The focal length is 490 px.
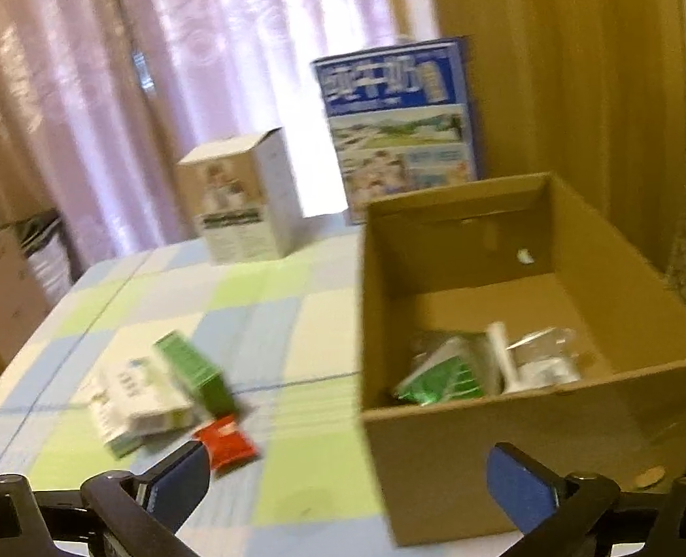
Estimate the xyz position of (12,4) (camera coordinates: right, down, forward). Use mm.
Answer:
(-1224, -1070, 1308)

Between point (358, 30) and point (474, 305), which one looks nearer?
point (474, 305)

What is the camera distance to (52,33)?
54.07 inches

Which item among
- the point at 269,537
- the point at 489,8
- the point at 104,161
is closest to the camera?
the point at 269,537

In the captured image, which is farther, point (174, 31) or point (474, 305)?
point (174, 31)

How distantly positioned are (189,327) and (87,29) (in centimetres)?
138.0

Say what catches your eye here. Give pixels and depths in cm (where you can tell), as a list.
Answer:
- white box (135,403): 43.9 cm
- green leaf packet (442,383): 34.0 cm
- green box (193,370): 45.1 cm
- open cardboard box (514,435)
- red packet (226,442): 41.0 cm
- white tube (501,357): 40.1 cm

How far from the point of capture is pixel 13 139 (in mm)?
1574

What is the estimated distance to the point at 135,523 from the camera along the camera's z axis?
0.224 feet

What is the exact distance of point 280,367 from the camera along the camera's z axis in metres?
0.518

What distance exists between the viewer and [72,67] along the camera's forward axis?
1.440 metres

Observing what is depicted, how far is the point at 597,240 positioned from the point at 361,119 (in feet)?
1.367

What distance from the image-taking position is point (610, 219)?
2.883 ft

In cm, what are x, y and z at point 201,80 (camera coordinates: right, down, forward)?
(-47.6, -67.8, 151.9)

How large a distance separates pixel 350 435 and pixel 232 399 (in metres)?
0.125

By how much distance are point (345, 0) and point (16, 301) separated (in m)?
1.400

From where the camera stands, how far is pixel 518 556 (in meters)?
0.060

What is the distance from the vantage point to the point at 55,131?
1554 millimetres
